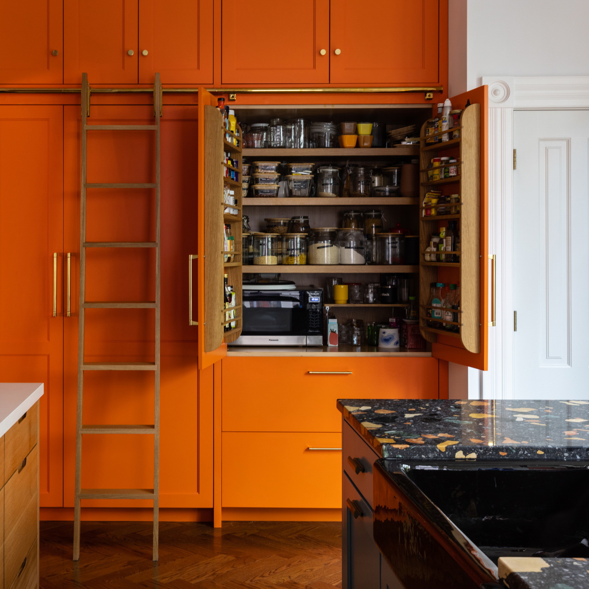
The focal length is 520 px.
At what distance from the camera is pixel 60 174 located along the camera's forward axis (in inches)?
106

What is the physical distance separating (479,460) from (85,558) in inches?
82.0

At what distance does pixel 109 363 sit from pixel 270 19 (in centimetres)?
194

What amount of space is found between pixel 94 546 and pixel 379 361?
1.66m

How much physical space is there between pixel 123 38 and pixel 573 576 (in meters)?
2.91

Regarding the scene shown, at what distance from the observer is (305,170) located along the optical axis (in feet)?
9.41

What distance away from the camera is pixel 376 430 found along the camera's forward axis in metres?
1.24

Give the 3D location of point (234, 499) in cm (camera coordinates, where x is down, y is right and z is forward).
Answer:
(107, -31, 271)

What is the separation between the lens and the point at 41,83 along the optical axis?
2.67m

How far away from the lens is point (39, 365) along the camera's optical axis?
2711 millimetres

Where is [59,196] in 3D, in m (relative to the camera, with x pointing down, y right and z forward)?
(-0.51, -1.22, 2.70)

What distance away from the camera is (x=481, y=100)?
7.63 ft

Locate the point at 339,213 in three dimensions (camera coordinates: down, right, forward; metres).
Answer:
(-0.49, 0.27, 3.14)

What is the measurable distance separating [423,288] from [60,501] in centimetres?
219

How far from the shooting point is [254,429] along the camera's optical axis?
2707 mm

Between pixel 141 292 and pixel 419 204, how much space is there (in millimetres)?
1523

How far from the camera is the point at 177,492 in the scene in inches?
107

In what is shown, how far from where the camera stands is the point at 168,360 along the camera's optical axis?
107 inches

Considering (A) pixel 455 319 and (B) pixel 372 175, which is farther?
(B) pixel 372 175
